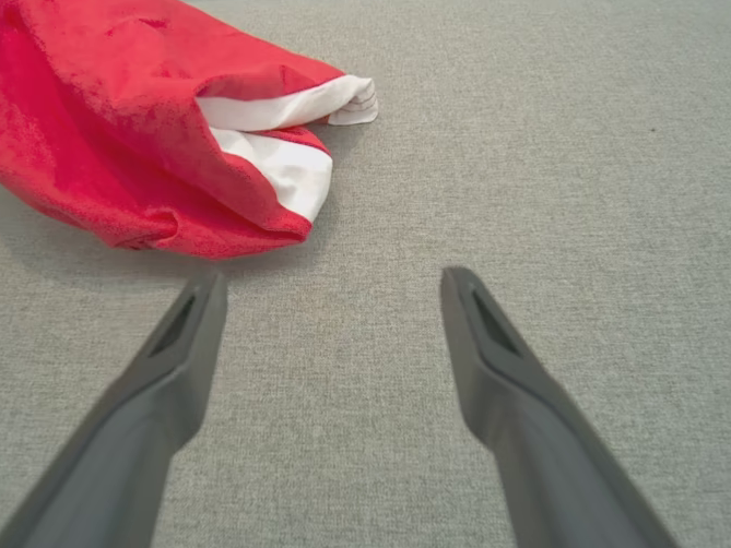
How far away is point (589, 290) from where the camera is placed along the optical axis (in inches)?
9.78

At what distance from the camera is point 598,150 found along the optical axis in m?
0.302

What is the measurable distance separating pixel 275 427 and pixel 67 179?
141 mm

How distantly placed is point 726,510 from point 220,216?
224 mm

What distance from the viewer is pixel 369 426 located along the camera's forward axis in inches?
8.48

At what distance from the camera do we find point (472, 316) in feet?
0.315

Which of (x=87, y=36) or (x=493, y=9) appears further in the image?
(x=493, y=9)

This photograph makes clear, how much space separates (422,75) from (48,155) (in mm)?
230

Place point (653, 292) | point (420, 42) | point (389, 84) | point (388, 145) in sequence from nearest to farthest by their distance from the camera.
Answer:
point (653, 292)
point (388, 145)
point (389, 84)
point (420, 42)

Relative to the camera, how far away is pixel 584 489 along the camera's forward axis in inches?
2.69

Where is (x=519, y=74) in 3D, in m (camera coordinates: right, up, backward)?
(0.099, 0.129, -0.350)

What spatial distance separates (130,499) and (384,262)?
196 mm

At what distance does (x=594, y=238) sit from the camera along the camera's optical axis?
265 millimetres

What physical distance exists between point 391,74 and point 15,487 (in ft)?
0.997

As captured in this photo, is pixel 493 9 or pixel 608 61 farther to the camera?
pixel 493 9

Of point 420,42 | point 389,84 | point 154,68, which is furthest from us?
point 420,42

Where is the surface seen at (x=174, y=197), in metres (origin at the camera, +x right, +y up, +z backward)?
(-0.086, 0.035, -0.234)

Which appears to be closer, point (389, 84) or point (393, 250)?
point (393, 250)

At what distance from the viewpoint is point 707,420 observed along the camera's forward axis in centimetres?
21.9

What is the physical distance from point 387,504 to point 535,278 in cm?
11.7

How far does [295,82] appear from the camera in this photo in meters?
0.260

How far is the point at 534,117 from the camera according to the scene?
319 mm

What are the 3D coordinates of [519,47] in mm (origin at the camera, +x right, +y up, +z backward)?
(107, 157, -374)
